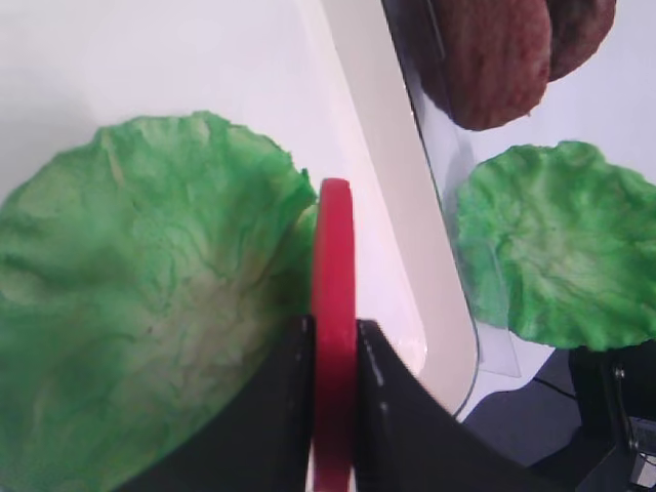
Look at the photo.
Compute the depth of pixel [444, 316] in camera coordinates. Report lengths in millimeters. 247 millimetres.
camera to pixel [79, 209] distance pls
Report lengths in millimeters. 131 millimetres.
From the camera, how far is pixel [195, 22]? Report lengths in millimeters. 176 millimetres.
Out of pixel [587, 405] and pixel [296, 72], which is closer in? Pixel [296, 72].
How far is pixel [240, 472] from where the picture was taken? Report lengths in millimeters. 61 millimetres.
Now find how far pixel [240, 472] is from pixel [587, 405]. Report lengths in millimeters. 429 millimetres.
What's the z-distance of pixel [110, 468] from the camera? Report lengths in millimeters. 136 millimetres.
